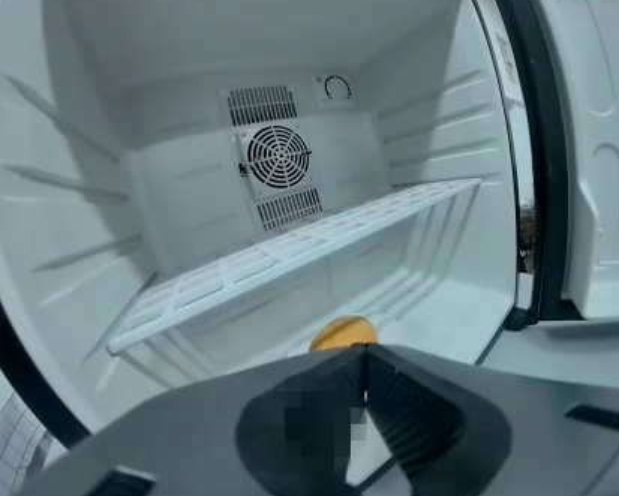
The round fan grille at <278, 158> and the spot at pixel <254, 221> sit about 85 mm from each other.
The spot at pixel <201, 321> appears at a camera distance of 272 mm.
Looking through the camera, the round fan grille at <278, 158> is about 281 mm away.
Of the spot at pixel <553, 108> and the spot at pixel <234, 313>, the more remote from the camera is the spot at pixel <234, 313>.
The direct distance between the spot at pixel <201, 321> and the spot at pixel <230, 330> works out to 38 mm.
